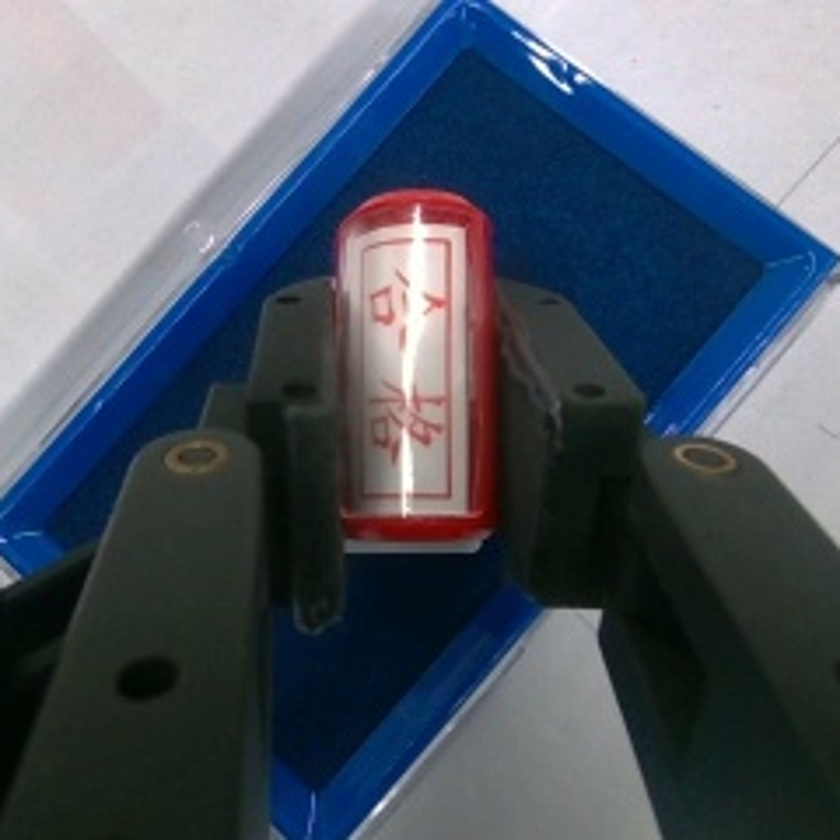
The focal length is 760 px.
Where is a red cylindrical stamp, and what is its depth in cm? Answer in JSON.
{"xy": [414, 288], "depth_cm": 10.2}
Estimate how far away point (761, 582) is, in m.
0.062
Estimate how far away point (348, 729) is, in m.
0.125
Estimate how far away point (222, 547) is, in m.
0.067
